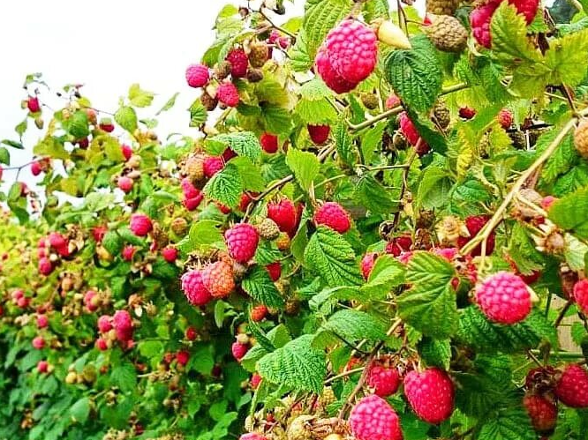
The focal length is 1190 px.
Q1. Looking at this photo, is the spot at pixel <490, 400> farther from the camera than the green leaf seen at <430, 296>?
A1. Yes

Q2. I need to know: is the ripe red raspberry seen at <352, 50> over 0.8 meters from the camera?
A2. No

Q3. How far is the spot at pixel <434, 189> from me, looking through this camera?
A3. 0.621 meters

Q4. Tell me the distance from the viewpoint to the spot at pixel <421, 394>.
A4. 0.502 meters

